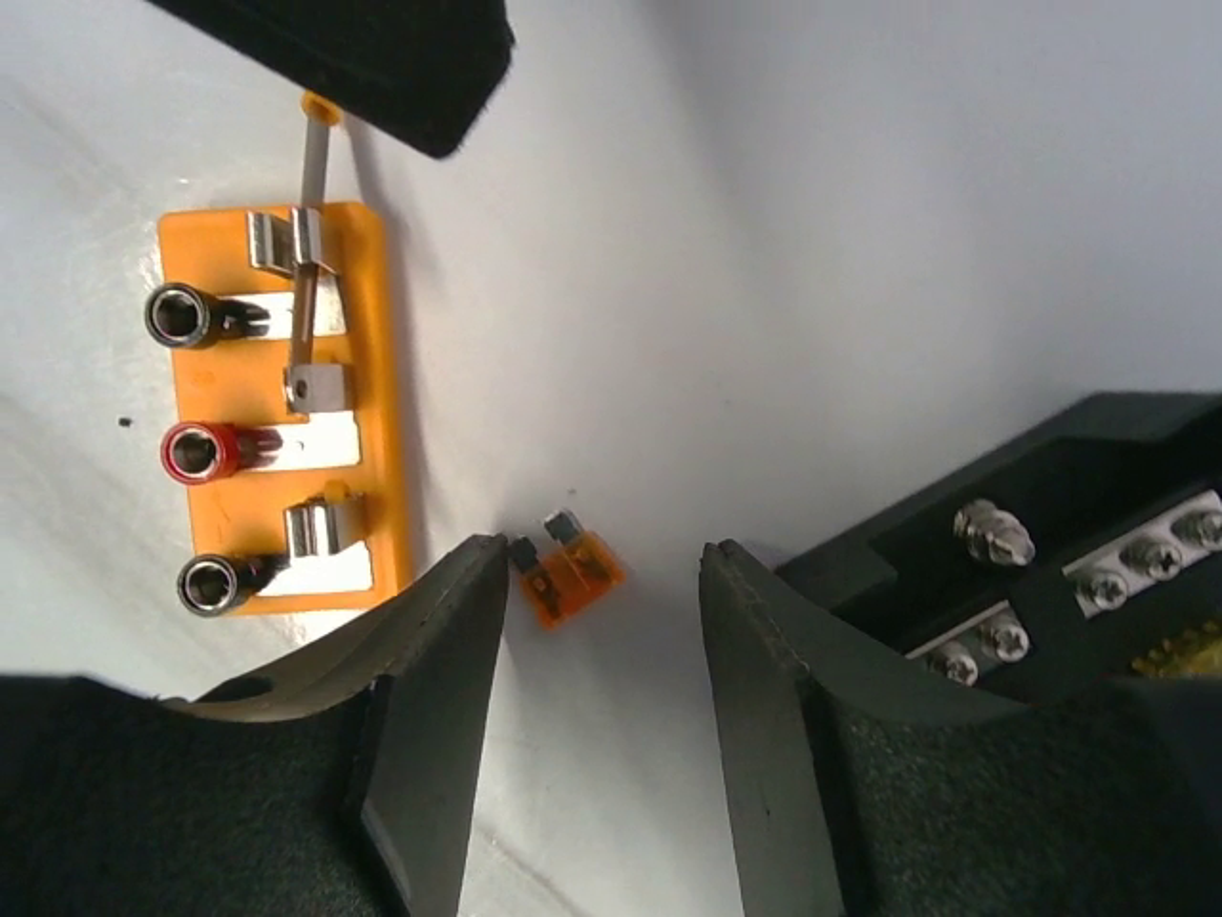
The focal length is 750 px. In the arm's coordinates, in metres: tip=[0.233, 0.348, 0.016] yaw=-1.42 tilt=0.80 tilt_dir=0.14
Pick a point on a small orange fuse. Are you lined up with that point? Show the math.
Small orange fuse: pixel (583, 572)
Going straight down, the gripper lands at: (588, 550)
Gap right in the image ≈ -0.002 m
Gap up in the image ≈ -0.004 m
Image right, in the arm's axes = (cos(yaw), sin(yaw)) = (cos(-1.42), sin(-1.42)) = (0.150, -0.989)
Image up, in the arm's axes = (-sin(yaw), cos(yaw)) = (0.989, 0.150)
Move = gap right × image right + gap up × image up = -0.002 × (0.150, -0.989) + (-0.004) × (0.989, 0.150) = (-0.004, 0.001) m
New position = tip + move = (0.233, 0.348) + (-0.004, 0.001) = (0.229, 0.349) m
Length of the move = √((-0.004)² + 0.001²) = 0.004 m
Lined up (within 0.02 m)? 0.004 < 0.02, so yes
